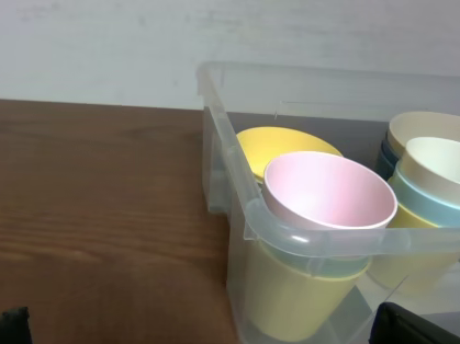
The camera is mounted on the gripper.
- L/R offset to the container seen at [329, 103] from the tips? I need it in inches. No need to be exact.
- Right by 6 in.
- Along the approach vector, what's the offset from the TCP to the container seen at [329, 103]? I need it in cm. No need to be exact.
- About 35 cm.
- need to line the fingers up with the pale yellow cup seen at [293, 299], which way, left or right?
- Right.
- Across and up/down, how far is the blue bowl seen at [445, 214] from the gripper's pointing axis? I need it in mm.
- Right by 175 mm, then down by 47 mm.
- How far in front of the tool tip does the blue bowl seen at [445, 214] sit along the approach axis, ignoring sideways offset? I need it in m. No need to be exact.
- About 0.15 m.
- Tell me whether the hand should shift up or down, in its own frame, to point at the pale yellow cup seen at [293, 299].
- Down.
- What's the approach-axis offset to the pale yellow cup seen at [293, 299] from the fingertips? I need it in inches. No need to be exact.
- About 4 in.
